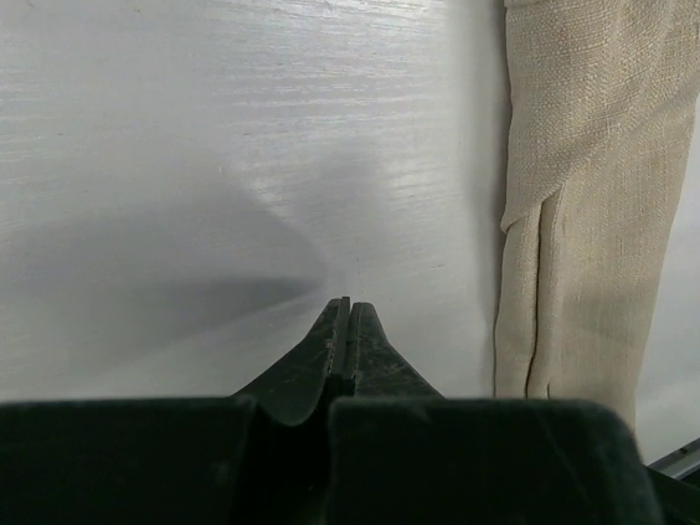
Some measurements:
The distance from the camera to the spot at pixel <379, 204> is 15.8 cm.
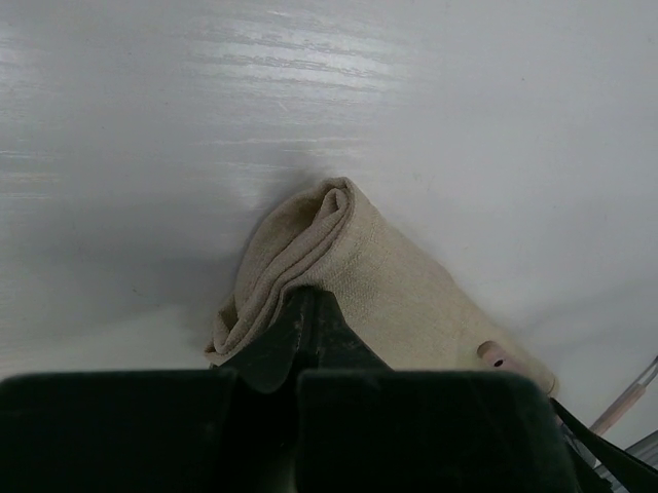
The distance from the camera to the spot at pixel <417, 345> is 20.3 cm.
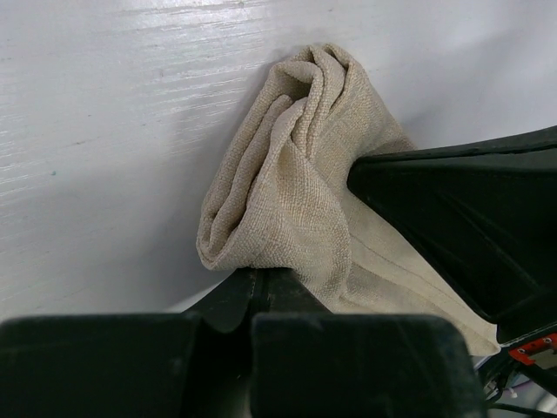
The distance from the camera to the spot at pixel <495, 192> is 11.4 cm.
